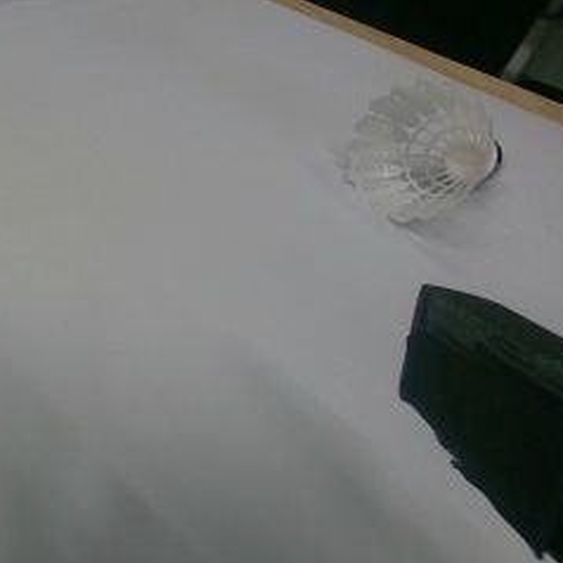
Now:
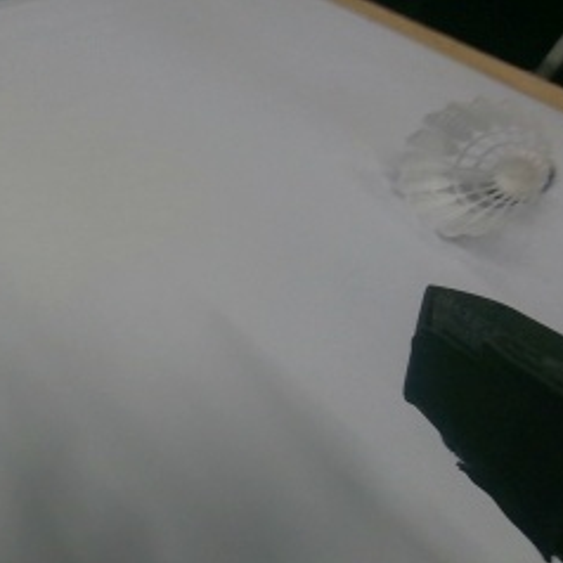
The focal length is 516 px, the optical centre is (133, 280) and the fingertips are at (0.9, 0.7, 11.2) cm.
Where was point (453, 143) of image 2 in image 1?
[400, 129]
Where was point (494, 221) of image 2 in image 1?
[446, 205]
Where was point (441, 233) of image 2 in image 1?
[393, 218]
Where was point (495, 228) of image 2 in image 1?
[446, 212]
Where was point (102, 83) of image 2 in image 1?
[53, 84]
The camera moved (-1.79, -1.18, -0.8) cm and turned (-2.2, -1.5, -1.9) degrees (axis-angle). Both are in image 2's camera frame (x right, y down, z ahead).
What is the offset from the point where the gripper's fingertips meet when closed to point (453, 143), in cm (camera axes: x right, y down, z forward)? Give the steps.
Match in image 1: (400, 129)
Lens distortion: small
Without the rotation = (400, 129) rotated by (2.2, 1.5, 1.9) degrees = (426, 114)
Disparity in y = 114 − 143 = -29 px
Pixels from centre = 114 − 280 = -166 px
Depth = (focal length × move down − pixels from centre × move ahead) / disparity = (516 × (-1.18) − (-166) × (-0.8)) / (-29) = (-608.88 − 132.8) / (-29) = -741.68 / (-29) = 25.6 cm
Right of the camera ≈ 16.0 cm
Down from the camera ≈ -6.9 cm
From the fingertips = (right, down, depth) − fingertips = (16.0, -6.9, 25.6) − (0.9, 0.7, 11.2) = (15.1, -7.6, 14.4) cm
Is that point where the fingertips would close? no
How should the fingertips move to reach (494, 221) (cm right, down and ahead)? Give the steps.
Match in image 1: (446, 205)
Lens distortion: small
Without the rotation = (446, 205) rotated by (2.2, 1.5, 1.9) degrees = (469, 194)
Disparity in y = 194 − 221 = -27 px
Pixels from centre = 194 − 280 = -86 px
Depth = (focal length × move down − pixels from centre × move ahead) / disparity = (516 × (-1.18) − (-86) × (-0.8)) / (-27) = (-608.88 − 68.8) / (-27) = -677.68 / (-27) = 25.1 cm
Right of the camera = (x − centre x) × depth / focal length = (494 − 133) × 25.1 / 516 = 17.6 cm
Down from the camera = (y − centre y) × depth / focal length = (221 − 280) × 25.1 / 516 = -2.9 cm
From the fingertips = (right, down, depth) − fingertips = (17.6, -2.9, 25.1) − (0.9, 0.7, 11.2) = (16.7, -3.6, 13.9) cm
Is that point where the fingertips would close? no
